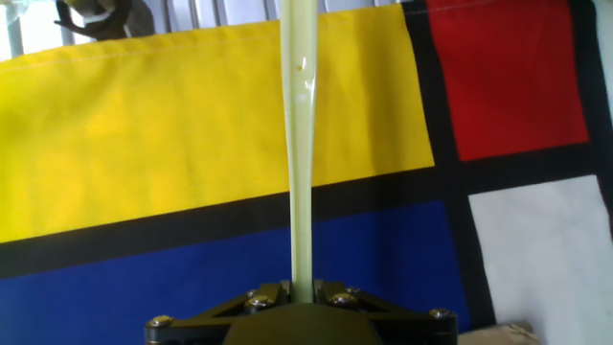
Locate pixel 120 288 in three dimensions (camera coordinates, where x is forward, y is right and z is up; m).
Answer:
(0.318, -0.138, -0.088)

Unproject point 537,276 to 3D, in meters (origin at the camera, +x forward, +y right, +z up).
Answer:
(0.329, 0.173, -0.082)

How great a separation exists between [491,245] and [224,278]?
0.203 metres

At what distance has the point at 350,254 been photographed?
32.6 centimetres

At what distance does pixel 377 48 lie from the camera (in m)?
0.337

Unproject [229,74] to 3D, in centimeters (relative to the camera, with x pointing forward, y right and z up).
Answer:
(33.1, -6.1, 7.2)

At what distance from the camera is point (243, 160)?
32.8 centimetres

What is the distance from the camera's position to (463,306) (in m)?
0.325

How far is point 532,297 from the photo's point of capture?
1.075 feet

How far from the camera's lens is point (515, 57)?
341mm

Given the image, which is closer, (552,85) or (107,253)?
(107,253)

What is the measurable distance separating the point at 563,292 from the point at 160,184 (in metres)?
0.315

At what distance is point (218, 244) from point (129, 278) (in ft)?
0.224

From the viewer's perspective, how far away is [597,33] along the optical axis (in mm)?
343

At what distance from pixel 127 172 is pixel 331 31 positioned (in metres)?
0.189

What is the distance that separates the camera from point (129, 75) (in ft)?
1.074

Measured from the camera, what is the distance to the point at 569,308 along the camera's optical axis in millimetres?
328

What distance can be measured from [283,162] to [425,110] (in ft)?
0.384

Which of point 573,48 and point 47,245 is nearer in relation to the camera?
point 47,245

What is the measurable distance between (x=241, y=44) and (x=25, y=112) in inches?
6.63
